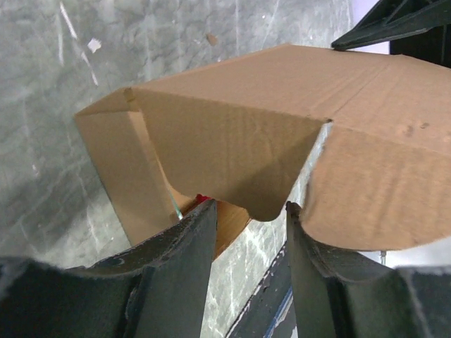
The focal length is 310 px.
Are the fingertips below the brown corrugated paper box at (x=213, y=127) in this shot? yes
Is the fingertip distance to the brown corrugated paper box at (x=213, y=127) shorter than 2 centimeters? no
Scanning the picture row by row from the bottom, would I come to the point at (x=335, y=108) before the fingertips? no
